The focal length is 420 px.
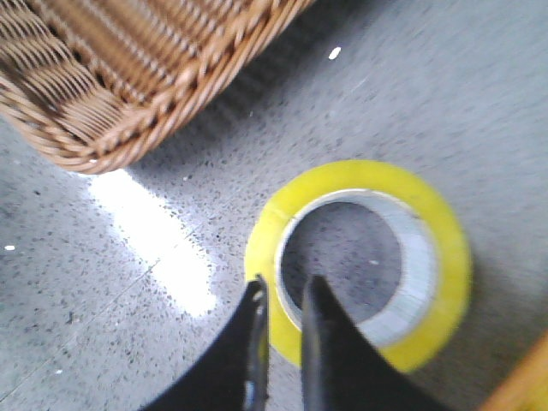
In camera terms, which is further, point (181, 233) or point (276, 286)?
point (181, 233)

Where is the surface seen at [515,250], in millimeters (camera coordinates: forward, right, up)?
(244, 137, -31)

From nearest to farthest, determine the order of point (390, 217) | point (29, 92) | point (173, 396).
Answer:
point (173, 396) → point (29, 92) → point (390, 217)

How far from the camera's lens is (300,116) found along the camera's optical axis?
25.1 centimetres

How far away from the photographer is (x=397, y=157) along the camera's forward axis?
0.249 meters

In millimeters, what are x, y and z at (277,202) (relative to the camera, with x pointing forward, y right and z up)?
(209, 0, -3)

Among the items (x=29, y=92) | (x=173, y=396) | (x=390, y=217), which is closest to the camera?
(x=173, y=396)

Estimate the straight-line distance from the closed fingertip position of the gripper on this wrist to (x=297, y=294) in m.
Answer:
0.131

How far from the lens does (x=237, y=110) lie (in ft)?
0.825

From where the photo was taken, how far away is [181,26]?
240 mm

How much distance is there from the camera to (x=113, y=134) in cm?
18.4

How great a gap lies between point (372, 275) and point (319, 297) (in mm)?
152

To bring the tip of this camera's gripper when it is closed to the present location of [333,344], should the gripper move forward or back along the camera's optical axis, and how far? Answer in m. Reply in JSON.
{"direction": "back", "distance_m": 0.032}

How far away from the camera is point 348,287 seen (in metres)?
0.245

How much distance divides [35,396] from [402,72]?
28.6cm

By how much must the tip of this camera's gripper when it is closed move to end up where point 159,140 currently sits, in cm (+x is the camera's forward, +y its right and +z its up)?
(7.1, -5.3, 5.7)

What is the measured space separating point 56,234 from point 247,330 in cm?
19.7

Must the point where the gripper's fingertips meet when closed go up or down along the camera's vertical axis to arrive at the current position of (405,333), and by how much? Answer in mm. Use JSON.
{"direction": "down", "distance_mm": 33}

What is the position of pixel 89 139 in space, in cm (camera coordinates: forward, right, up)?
(19.3, -8.6, 2.6)

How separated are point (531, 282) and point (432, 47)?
0.149m

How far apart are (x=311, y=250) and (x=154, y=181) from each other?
4.00 inches

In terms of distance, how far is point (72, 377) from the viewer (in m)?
0.244

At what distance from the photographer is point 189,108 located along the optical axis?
0.187m

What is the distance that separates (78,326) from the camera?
246mm

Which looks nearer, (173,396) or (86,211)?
(173,396)

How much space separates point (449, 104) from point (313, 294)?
19.2cm

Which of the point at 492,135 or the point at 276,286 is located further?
the point at 492,135
